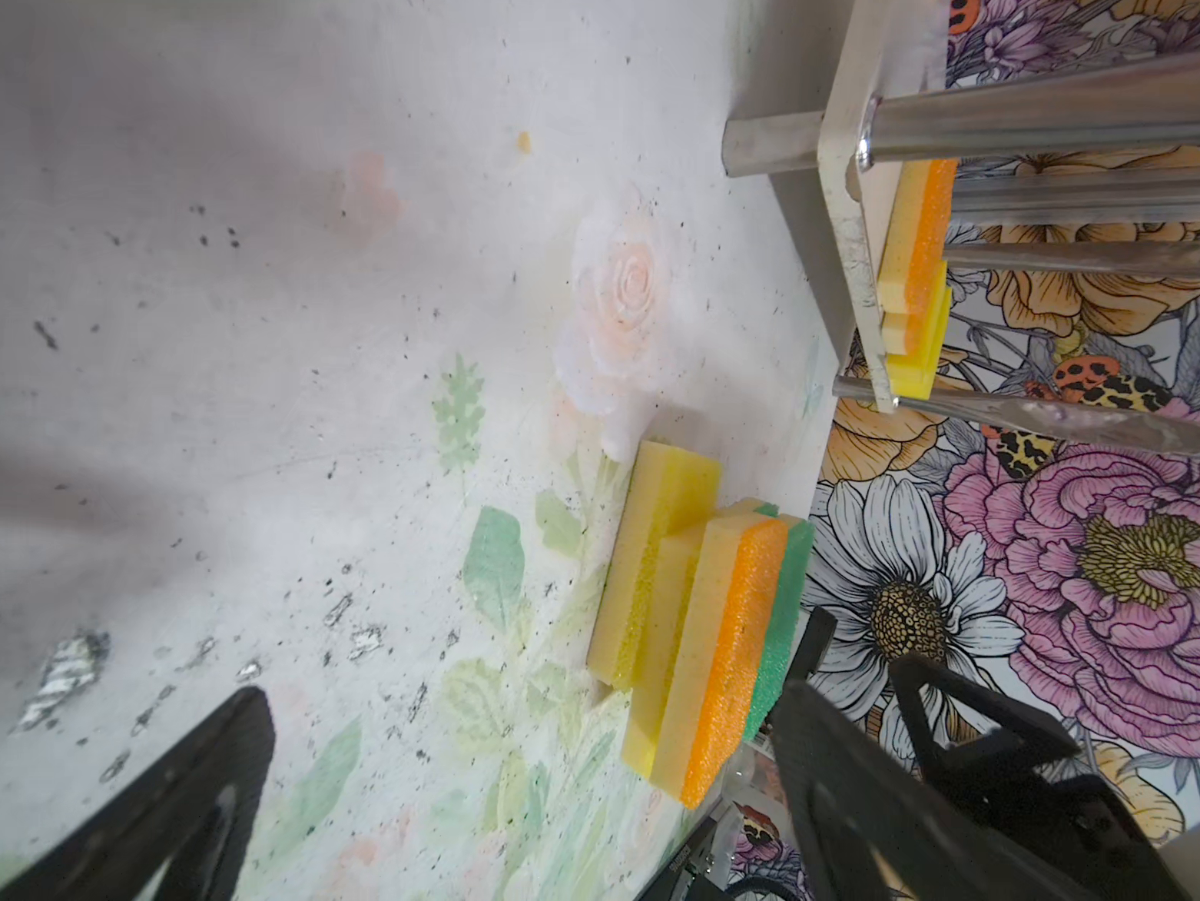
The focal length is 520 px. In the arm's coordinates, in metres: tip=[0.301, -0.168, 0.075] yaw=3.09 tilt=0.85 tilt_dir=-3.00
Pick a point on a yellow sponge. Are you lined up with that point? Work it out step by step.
Yellow sponge: at (676, 480)
Going straight down, the gripper lands at: (338, 567)
Offset right in the image ≈ 0.166 m
Offset up in the image ≈ -0.027 m, after correcting for the viewing angle (in raw pixels, the point is above the landing spot)
Image right, in the arm's axes = (cos(yaw), sin(yaw)) = (cos(3.09), sin(3.09)) = (-0.999, 0.052)
Image up, in the arm's axes = (-sin(yaw), cos(yaw)) = (-0.052, -0.999)
Move = offset right × image right + offset up × image up = 0.166 × (-0.999, 0.052) + (-0.027) × (-0.052, -0.999) = (-0.164, 0.036) m
Target = tip + move = (0.301, -0.168) + (-0.164, 0.036) = (0.137, -0.132) m
Distance to move = √((-0.164)² + 0.036²) = 0.168 m
Lined up (within 0.02 m)? 0.168 ≥ 0.02, so no
